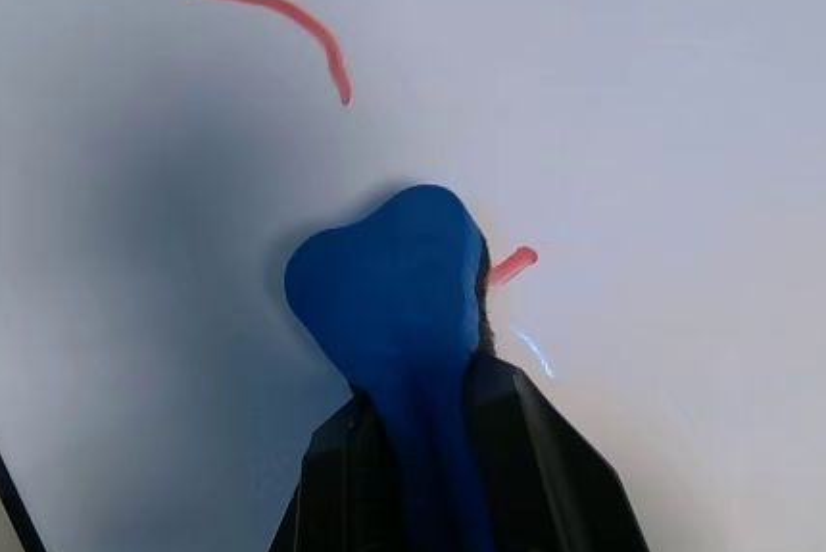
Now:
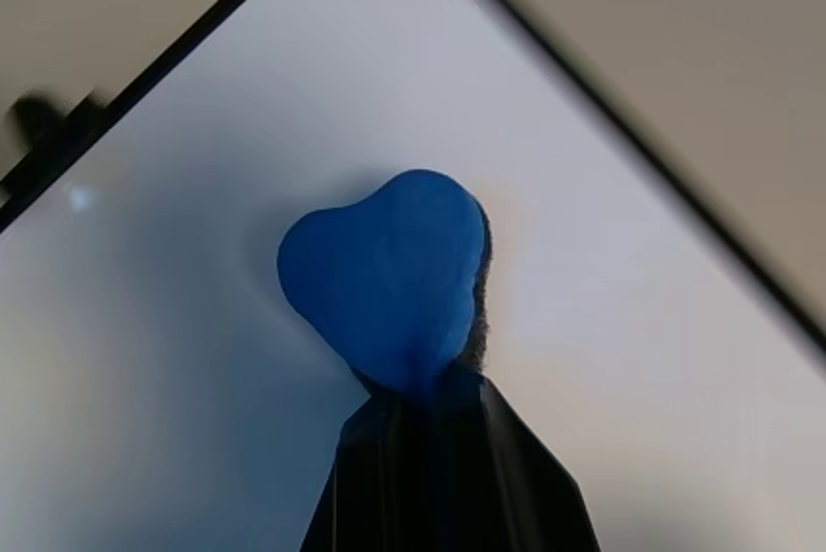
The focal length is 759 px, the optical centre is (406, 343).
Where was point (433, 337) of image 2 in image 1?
moved
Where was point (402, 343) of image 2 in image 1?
moved
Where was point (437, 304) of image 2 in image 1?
moved
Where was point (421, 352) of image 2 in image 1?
moved
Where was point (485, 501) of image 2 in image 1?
on the gripper
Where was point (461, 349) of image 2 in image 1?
on the gripper
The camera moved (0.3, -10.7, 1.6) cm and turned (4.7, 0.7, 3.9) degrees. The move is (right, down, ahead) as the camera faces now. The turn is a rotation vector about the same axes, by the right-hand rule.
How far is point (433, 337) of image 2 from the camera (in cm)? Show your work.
Match in image 1: it moved, so can't triangulate
Depth by eye ≈ 12.8 cm
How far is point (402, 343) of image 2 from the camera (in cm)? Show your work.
Match in image 1: it moved, so can't triangulate
Depth by eye ≈ 13.0 cm
